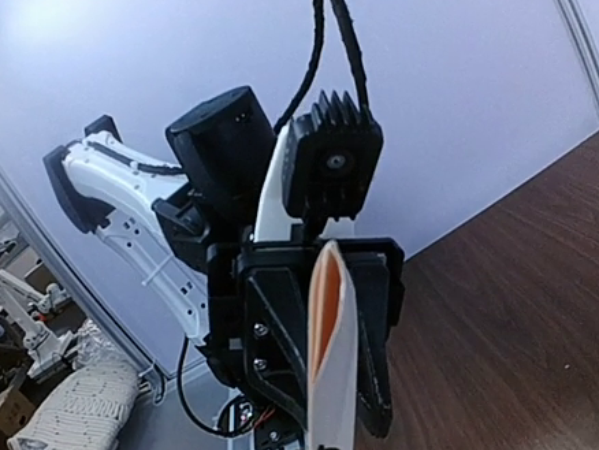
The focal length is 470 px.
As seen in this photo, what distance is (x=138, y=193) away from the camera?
1.258ft

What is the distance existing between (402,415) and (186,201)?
0.33 m

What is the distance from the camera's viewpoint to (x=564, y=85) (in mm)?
737

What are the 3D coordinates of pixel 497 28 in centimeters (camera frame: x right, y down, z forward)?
(33.6, -33.6, 69.4)

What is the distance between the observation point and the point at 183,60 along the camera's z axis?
2.169 feet

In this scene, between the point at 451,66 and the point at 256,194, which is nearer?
the point at 256,194

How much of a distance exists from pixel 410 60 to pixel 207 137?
539 millimetres

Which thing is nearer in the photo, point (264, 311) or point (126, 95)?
point (264, 311)

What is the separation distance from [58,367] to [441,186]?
3.923 ft

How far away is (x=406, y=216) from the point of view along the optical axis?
779 millimetres

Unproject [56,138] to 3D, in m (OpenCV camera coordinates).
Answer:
(-0.392, -0.138, 0.672)

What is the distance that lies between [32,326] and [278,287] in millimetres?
1338

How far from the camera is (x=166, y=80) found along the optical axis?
26.23 inches

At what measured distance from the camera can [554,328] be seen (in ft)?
1.47

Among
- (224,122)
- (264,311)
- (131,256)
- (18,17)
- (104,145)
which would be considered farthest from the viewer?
(18,17)

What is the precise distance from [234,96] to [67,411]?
2.405ft

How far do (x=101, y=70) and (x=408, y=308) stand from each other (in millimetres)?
583

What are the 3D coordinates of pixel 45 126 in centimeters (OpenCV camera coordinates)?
(-41.1, -15.8, 66.4)

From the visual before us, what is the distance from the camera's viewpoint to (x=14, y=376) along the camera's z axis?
9.641ft

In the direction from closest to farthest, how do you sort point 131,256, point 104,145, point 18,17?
point 104,145
point 131,256
point 18,17

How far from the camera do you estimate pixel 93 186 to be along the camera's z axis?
1.449 feet

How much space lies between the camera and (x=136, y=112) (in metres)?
0.68

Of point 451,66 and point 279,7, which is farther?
point 451,66
